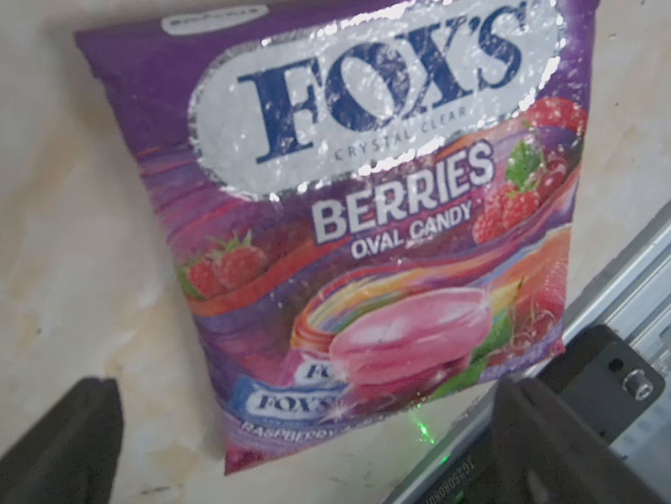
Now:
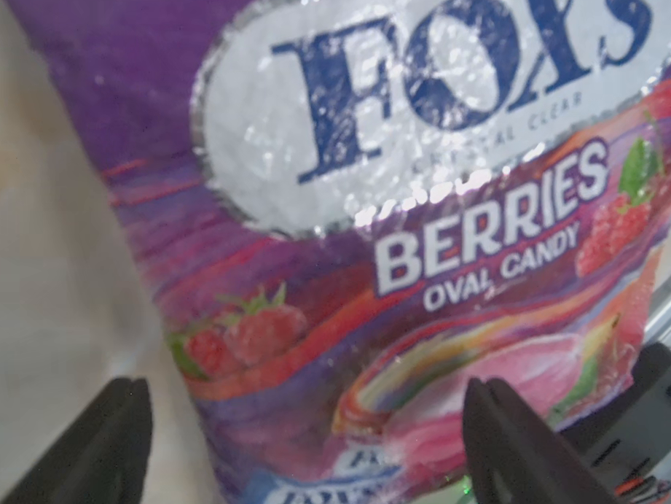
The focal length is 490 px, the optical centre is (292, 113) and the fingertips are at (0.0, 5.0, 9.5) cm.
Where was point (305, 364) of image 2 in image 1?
[268, 290]
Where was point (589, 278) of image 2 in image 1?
[487, 244]
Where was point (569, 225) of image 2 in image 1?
[463, 202]
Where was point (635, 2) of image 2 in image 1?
[504, 44]
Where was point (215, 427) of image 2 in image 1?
[209, 339]
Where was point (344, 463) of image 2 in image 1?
[302, 374]
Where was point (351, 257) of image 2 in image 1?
[295, 214]
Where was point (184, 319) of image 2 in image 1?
[186, 255]
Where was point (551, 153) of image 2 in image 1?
[443, 149]
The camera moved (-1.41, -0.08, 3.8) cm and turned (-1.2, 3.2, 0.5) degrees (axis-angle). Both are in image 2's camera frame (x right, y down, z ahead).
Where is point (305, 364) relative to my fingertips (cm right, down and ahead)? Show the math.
In image 1: (268, 290)
Lens distortion: small
Without the rotation = (268, 290) rotated by (1.2, -3.2, -0.5) degrees = (242, 280)
Parallax in y = 280 - 364 = -84 px
Pixels from centre = 280 - 113 = 167 px
Depth = (focal length * move down - pixels from centre * move ahead) / parallax = (490 * (-0.08) - 167 * 3.8) / (-84) = (-39.2 - 634.6) / (-84) = -673.8 / (-84) = 8.0 cm
Right of the camera: about 0.2 cm
Down from the camera: about 3.8 cm
From the fingertips = (right, down, depth) - fingertips = (0.2, 3.8, 8.0) - (0.0, 5.0, 9.5) = (0.2, -1.2, -1.5) cm
Would the fingertips close on that exact spot? maybe
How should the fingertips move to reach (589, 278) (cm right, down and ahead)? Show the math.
In image 1: (487, 244)
Lens distortion: small
Without the rotation = (487, 244) rotated by (1.2, -3.2, -0.5) degrees = (456, 229)
Parallax in x = 456 - 589 = -133 px
Pixels from centre = 456 - 292 = 164 px
Depth = (focal length * move right - pixels from centre * move ahead) / parallax = (490 * (-1.41) - 164 * 3.8) / (-133) = (-690.9 - 623.2) / (-133) = -1314.1 / (-133) = 9.9 cm
Right of the camera: about 6.0 cm
Down from the camera: about 3.1 cm
From the fingertips = (right, down, depth) - fingertips = (6.0, 3.1, 9.9) - (0.0, 5.0, 9.5) = (6.0, -1.9, 0.4) cm
Would the fingertips close on that exact spot? no
